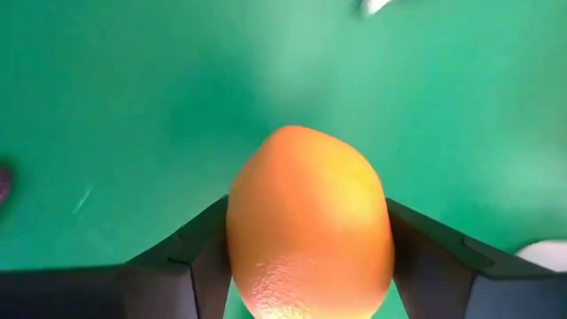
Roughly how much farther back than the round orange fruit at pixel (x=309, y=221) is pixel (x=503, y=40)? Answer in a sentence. Measured from the camera, pixel (x=503, y=40) sits behind the round orange fruit at pixel (x=309, y=221) by 10.8 cm.
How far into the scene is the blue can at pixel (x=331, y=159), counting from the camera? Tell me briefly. There isn't a blue can in this view.
